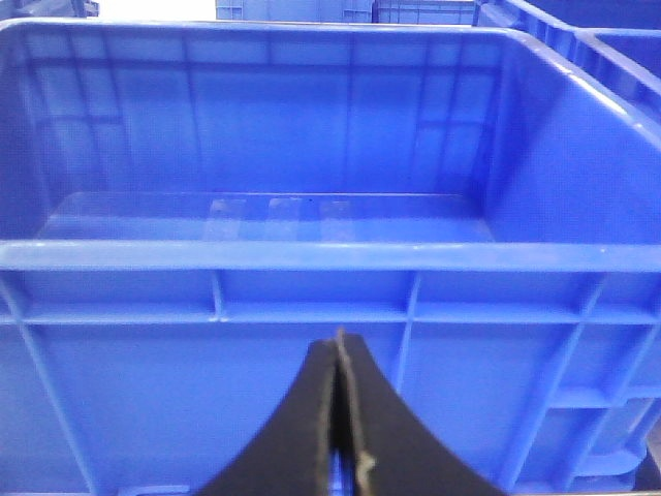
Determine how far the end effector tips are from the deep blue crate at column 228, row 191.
15.0 inches
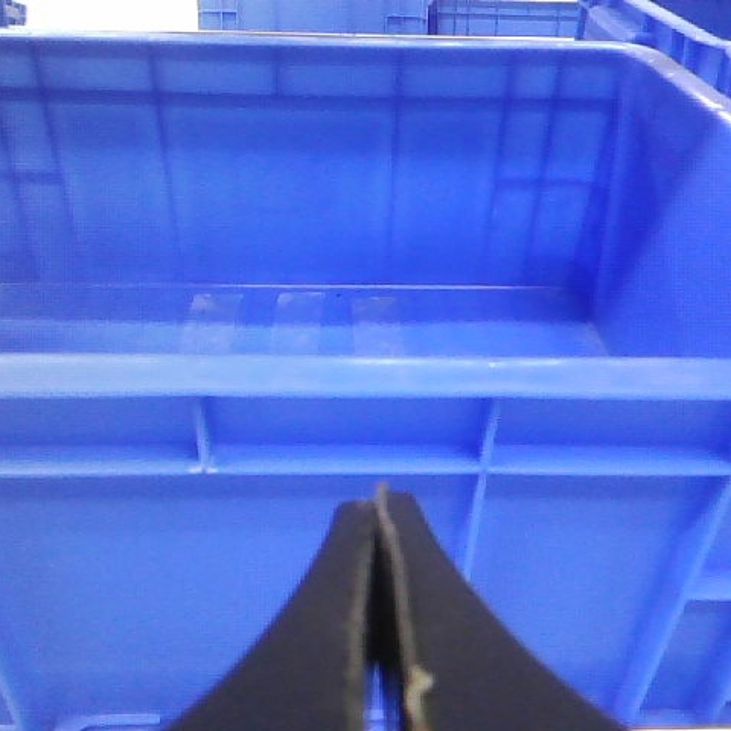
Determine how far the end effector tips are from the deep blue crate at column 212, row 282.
15.1 inches
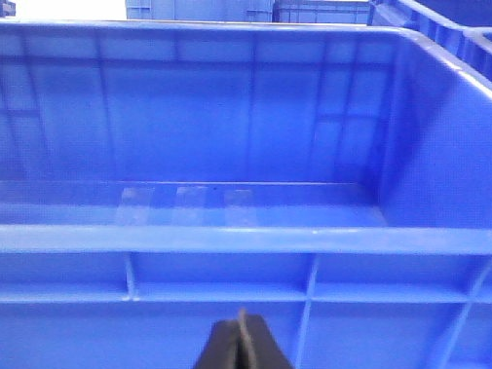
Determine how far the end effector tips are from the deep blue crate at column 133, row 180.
15.1 inches
